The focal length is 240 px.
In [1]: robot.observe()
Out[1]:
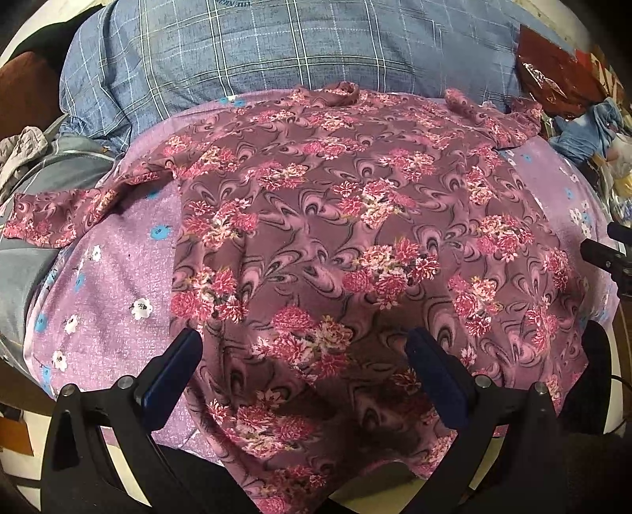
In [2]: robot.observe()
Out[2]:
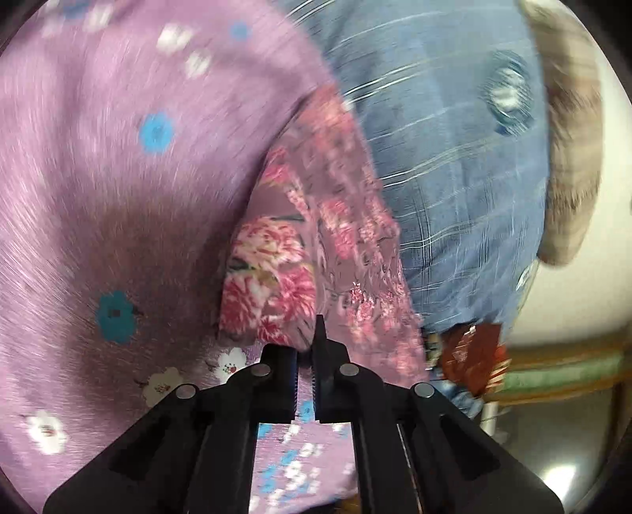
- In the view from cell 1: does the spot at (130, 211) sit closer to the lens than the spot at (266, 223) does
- no
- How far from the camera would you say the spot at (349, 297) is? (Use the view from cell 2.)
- That's 209mm.
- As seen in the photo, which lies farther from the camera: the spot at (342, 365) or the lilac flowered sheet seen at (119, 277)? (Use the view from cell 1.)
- The lilac flowered sheet seen at (119, 277) is more distant.
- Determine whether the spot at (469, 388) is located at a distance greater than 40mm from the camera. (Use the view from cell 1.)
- yes
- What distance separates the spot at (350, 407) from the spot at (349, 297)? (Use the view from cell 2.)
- I get 142mm.
